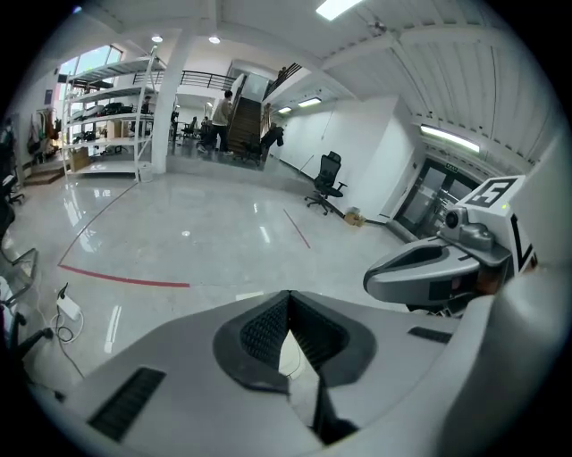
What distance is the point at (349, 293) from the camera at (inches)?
It's 43.6 inches away.
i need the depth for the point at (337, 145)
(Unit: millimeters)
About 2918 millimeters.
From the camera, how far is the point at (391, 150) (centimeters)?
Roughly 214.6 centimeters.
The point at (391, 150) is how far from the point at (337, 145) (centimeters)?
127.9 centimeters or so.
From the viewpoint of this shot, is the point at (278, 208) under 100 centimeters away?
nope
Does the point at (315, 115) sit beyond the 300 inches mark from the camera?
nope
